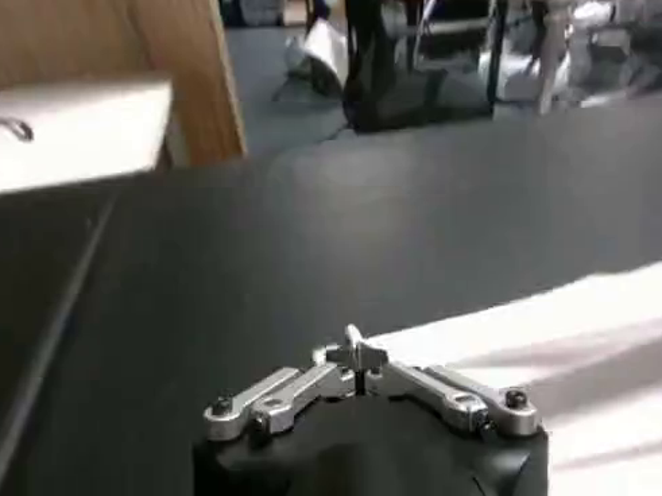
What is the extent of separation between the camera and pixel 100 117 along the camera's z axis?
83.5 centimetres

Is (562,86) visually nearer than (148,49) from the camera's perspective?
No

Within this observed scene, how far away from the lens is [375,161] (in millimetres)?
570

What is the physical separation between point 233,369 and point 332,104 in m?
3.13

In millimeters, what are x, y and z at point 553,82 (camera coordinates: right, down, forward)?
(901, -669, 1785)

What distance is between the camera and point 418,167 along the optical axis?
0.54 meters

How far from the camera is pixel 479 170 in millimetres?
528

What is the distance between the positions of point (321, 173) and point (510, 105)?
2.57 metres

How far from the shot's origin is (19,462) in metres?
0.27

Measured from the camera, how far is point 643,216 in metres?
0.43

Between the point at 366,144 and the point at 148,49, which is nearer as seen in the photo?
the point at 366,144

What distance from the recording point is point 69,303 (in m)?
0.39

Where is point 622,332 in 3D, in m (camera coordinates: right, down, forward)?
(0.197, 0.057, 0.298)

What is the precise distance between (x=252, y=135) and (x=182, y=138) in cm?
177.7

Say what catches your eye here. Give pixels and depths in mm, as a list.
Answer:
- T-shirt (608, 351): 285 mm

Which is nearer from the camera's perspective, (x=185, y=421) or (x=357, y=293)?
(x=185, y=421)

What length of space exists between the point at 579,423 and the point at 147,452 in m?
0.26

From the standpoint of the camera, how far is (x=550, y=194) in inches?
18.54
